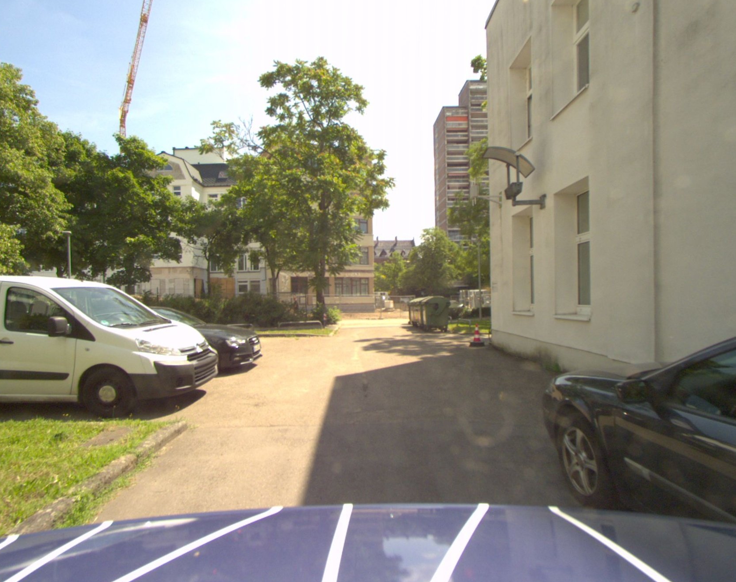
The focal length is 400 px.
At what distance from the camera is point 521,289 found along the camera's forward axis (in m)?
9.54

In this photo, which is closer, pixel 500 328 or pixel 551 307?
pixel 551 307

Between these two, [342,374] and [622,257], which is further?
[342,374]

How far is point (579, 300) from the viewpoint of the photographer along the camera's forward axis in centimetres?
752

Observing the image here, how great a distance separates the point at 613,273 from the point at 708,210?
4.85 ft

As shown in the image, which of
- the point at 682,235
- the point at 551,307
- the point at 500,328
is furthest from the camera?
the point at 500,328

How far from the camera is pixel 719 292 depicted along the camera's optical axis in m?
4.23

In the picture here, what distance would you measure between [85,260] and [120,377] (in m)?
19.6

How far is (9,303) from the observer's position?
15.9ft

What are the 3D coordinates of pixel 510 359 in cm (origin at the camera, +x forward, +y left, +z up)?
(951, -330, -162)

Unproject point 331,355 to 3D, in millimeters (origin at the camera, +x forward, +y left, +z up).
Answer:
(10770, 1027, -1755)

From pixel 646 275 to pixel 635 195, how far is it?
1.04m

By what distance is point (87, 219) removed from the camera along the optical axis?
65.4 feet

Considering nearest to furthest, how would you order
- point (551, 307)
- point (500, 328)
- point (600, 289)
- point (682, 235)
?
point (682, 235), point (600, 289), point (551, 307), point (500, 328)

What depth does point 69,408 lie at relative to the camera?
15.9ft

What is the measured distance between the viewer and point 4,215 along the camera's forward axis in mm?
17254

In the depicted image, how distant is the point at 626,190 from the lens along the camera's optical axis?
545cm

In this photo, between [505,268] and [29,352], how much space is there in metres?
9.39

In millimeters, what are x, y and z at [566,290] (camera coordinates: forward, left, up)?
(7520, -3598, -14)

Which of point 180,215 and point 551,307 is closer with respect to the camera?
point 551,307

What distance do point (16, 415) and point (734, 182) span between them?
30.5ft

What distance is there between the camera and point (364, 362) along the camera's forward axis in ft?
32.0

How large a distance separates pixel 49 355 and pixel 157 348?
4.04 feet
